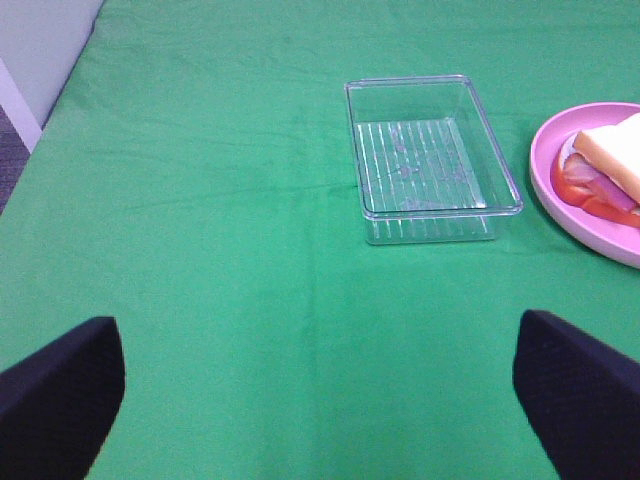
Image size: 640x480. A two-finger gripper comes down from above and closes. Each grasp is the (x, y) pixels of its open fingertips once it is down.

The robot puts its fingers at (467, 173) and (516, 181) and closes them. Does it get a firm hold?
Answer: Yes

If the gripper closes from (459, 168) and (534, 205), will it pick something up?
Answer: Yes

